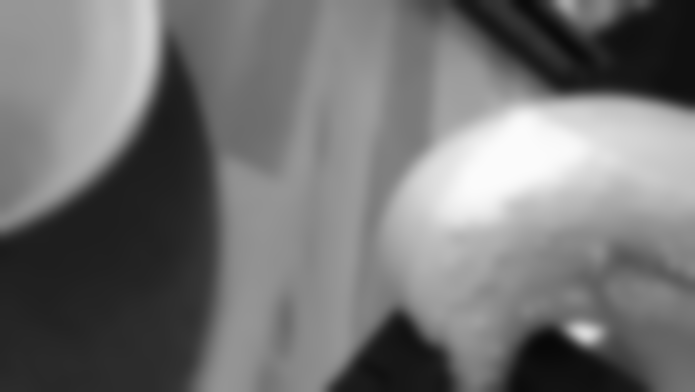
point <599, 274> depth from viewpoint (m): 0.074
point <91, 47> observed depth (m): 0.258
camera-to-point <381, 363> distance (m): 0.073
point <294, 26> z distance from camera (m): 0.359
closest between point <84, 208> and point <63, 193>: point <63, 193>
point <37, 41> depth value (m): 0.253
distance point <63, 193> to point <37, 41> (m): 0.075
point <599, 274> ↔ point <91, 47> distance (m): 0.240
